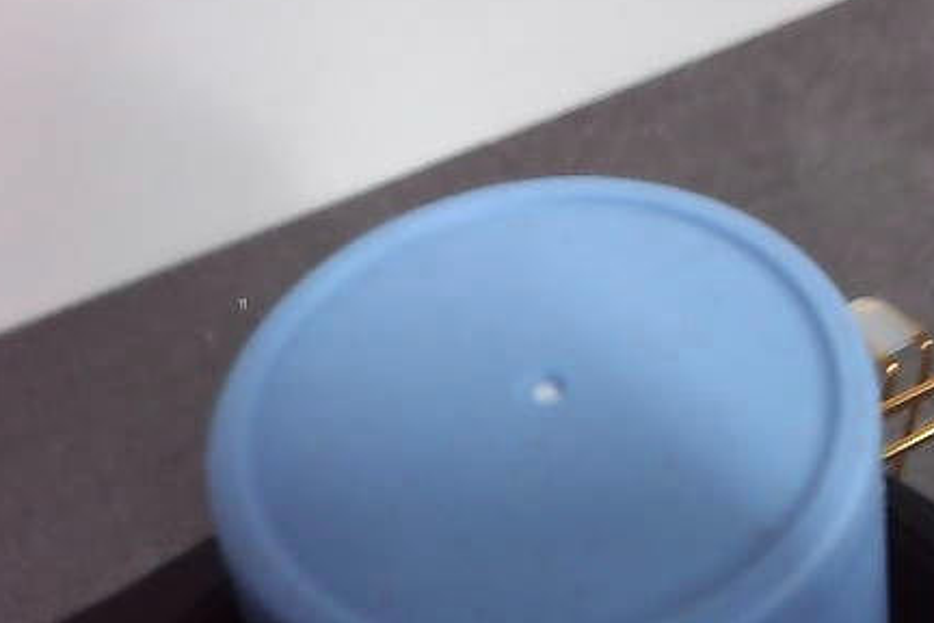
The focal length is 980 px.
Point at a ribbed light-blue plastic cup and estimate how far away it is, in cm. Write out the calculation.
Location: (548, 481)
Edge pixels: (212, 496), (881, 496)
Size in pixels = 881 - 212 = 669 px
Real size ≈ 5.6 cm
Distance = focal length × real size / size in pixels = 980 × 5.6 / 669 = 8.2 cm
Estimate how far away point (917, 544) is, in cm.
10.5
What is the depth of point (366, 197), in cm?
63.1
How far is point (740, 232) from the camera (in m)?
0.095
